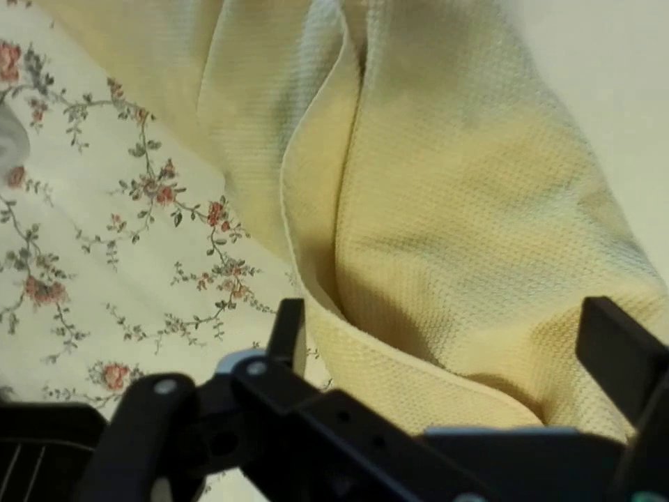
Input: Of the plain white cloth sheet at column 665, row 139 and pixel column 413, row 450, which one is farther from the camera?
Output: The plain white cloth sheet at column 665, row 139, I'd say.
Input: i need the depth for pixel column 547, row 281
Give it in metres.
Output: Maybe 0.328m.
Input: How far is pixel column 171, row 188 from me, looking through this camera in metres?
Output: It's roughly 0.501m from the lens.
Input: Please tell me the depth of pixel column 453, row 215 as seen from the camera. Give it in metres.
Output: 0.335m from the camera.
Input: Could you tell me how far apart pixel column 453, row 215 and the plain white cloth sheet at column 665, row 139 really are in metres?
Output: Estimated: 0.140m.
Input: Estimate the distance from the camera to pixel column 204, row 201. Give it in metres.
Output: Estimated at 0.504m.
Input: Compute the depth of pixel column 71, row 460 in camera coordinates. Give it in metres.
Output: Roughly 0.536m from the viewpoint.
Input: Would you say pixel column 19, row 374 sits under 0.98m away from the camera?
Output: yes
